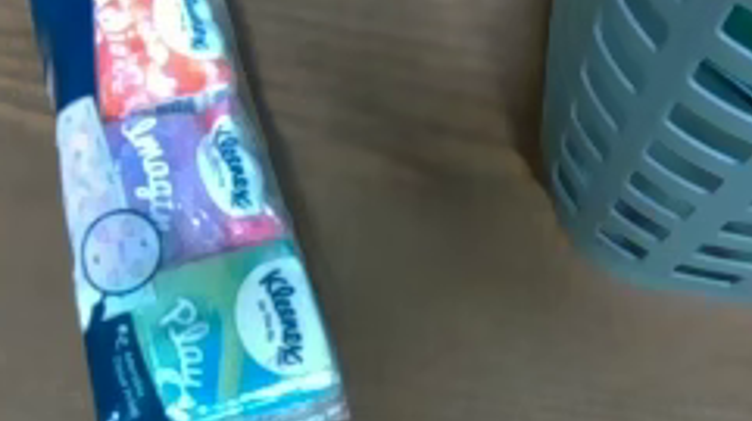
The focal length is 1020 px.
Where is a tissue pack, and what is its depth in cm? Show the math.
Position in the image: (198, 310)
Endpoints: (56, 139), (246, 88)
Size in the image = sqrt((246 - 56)**2 + (139 - 88)**2) = 197 px
True size ~ 6.5 cm
Distance from the camera = focal length * true size / size in the image = 1020 * 6.5 / 197 = 33.7 cm
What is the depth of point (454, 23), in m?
0.426
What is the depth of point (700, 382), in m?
0.362
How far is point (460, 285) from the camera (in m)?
0.375
